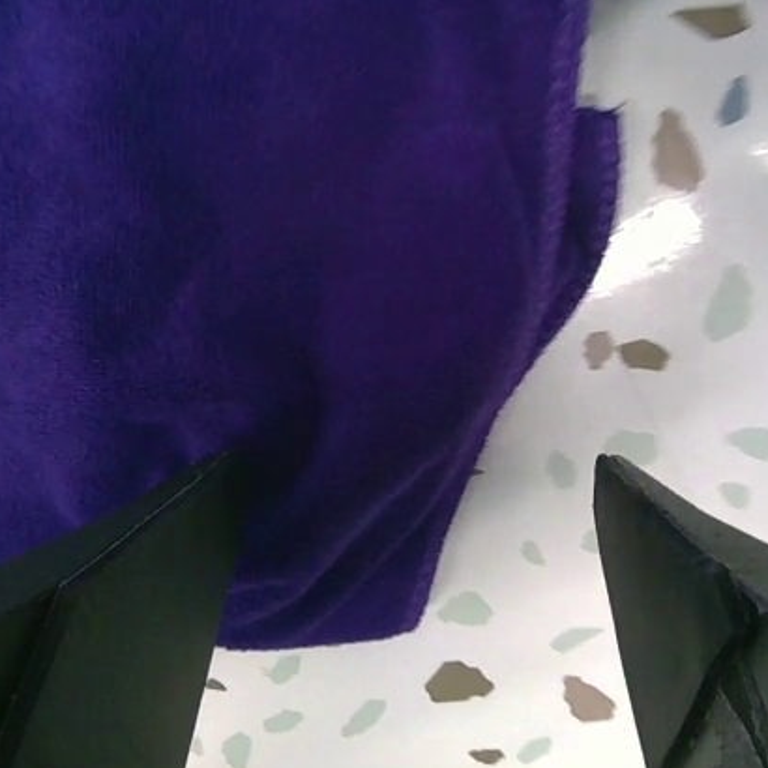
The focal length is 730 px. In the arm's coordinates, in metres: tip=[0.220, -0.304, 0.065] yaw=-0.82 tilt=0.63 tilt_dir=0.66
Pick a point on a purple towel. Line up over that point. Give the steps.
Purple towel: pixel (216, 171)
Where the gripper would land: (414, 451)
Offset right in the picture ≈ -0.040 m
Offset up in the picture ≈ 0.059 m
Picture right, in the arm's axes = (cos(yaw), sin(yaw)) = (cos(-0.82), sin(-0.82)) = (0.682, -0.731)
Picture up, in the arm's axes = (-sin(yaw), cos(yaw)) = (0.731, 0.682)
Move = offset right × picture right + offset up × picture up = -0.040 × (0.682, -0.731) + 0.059 × (0.731, 0.682) = (0.016, 0.069) m
New position = tip + move = (0.220, -0.304) + (0.016, 0.069) = (0.236, -0.235) m
Length of the move = √(0.016² + 0.069²) = 0.071 m
Already lined up (within 0.02 m)? 0.071 ≥ 0.02, so no
